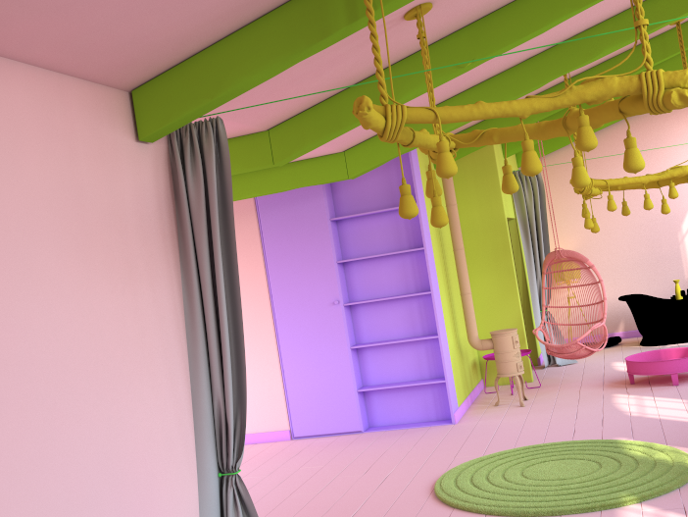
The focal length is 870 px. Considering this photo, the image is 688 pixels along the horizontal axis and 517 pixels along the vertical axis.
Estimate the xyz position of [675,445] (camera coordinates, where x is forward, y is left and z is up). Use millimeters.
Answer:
(6982, -2625, -1480)

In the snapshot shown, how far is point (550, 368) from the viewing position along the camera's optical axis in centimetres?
1199

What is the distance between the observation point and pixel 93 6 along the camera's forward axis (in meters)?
3.62

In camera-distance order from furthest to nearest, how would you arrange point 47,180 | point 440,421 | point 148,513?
point 440,421
point 148,513
point 47,180

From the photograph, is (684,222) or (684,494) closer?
(684,494)

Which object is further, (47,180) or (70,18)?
(47,180)

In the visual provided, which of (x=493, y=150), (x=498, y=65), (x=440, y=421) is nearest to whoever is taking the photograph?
(x=498, y=65)

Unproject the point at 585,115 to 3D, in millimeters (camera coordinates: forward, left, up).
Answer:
(4164, -1153, 684)

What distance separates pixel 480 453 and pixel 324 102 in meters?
3.40

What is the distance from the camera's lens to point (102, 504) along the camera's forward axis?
12.9ft

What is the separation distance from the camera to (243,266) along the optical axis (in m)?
9.79

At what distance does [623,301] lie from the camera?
13845 millimetres

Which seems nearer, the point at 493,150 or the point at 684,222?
the point at 493,150

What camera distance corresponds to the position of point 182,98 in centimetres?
461

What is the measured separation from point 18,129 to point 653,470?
4.84 metres

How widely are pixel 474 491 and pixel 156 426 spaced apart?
2.80 metres

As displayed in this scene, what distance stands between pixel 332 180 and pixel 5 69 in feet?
16.7

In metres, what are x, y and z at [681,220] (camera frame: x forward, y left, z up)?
(13.56, -5.22, 0.59)

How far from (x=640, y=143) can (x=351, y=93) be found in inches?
339

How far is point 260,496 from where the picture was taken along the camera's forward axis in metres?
7.38

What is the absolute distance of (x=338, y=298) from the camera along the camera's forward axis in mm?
9459

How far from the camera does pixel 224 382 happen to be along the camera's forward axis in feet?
16.0

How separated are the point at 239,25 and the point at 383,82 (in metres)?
0.88
